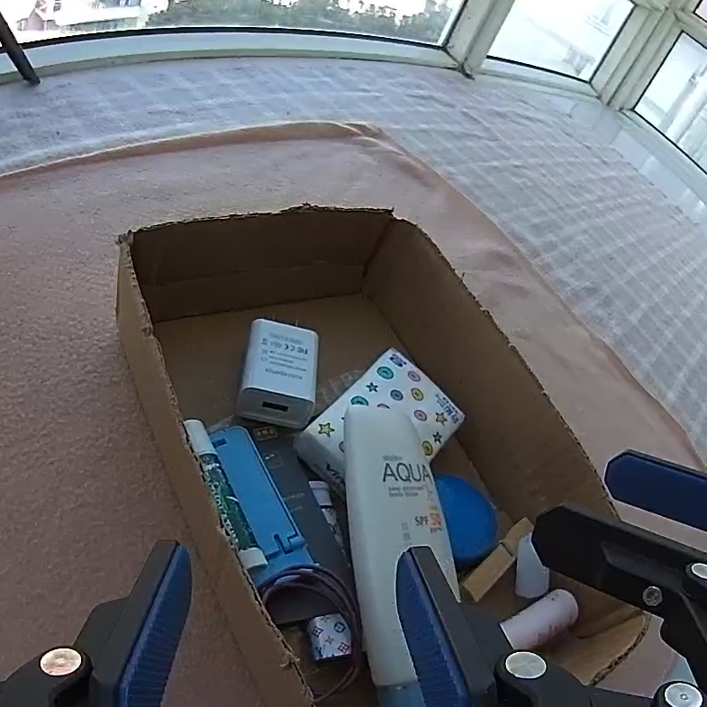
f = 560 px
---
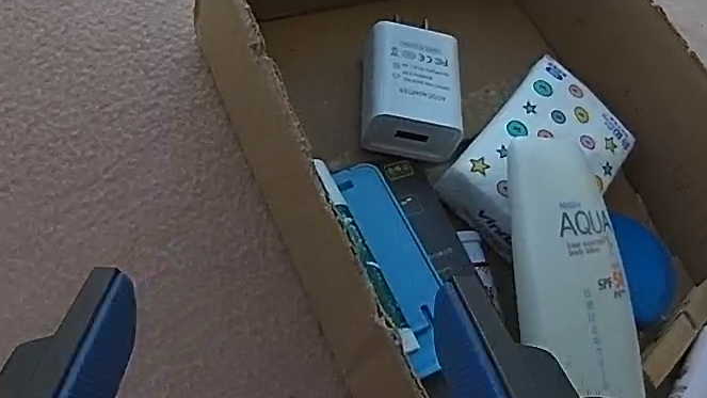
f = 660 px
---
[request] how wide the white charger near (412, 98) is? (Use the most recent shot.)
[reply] 37 millimetres
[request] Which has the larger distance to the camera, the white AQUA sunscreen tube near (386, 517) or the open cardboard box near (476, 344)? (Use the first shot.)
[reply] the open cardboard box
